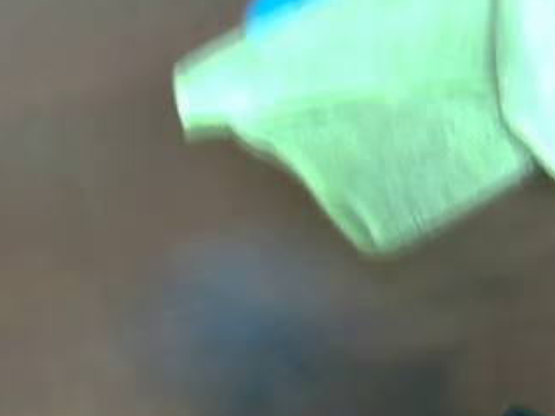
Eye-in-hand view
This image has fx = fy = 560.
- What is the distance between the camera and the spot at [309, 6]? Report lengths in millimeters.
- 249 mm
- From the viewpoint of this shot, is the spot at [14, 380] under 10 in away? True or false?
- true
